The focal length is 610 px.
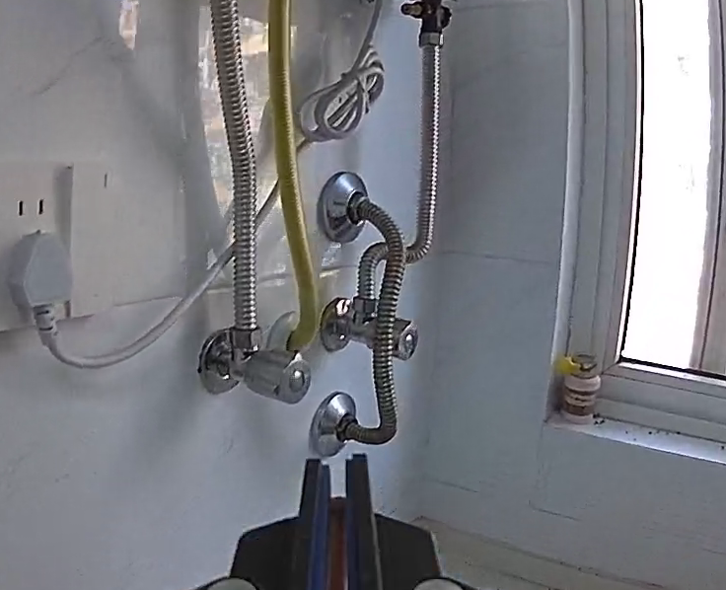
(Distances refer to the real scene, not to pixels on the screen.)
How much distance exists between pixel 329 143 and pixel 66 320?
0.919 feet

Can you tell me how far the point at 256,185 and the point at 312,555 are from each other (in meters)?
0.381

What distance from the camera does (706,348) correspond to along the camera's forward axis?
668mm

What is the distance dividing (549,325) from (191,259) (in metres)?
0.431

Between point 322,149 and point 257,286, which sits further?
point 322,149

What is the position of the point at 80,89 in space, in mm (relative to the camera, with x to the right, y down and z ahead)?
(-162, -121, 309)

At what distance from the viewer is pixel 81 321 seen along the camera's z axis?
0.332 metres

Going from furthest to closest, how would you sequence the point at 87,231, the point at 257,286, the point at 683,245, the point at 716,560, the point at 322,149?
1. the point at 683,245
2. the point at 716,560
3. the point at 322,149
4. the point at 257,286
5. the point at 87,231

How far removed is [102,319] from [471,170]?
0.483m

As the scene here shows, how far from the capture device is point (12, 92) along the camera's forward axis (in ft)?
0.895

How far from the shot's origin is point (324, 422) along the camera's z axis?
55.7 centimetres

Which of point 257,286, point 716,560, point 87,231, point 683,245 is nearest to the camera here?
point 87,231

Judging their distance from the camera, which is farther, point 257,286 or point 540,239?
point 540,239

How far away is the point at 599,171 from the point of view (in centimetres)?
67.7

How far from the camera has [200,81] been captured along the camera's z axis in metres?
0.384

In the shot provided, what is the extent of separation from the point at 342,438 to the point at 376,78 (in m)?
0.328

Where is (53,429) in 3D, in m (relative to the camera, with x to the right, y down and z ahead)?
(-0.187, 0.079, 0.325)

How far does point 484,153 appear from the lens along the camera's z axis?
68.8 cm

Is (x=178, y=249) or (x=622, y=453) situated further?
(x=622, y=453)

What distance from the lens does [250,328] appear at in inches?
16.49

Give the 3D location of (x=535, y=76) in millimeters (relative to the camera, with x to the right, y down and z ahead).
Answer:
(196, -250, 640)

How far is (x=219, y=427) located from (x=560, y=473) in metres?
0.434

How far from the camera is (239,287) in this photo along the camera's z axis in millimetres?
412
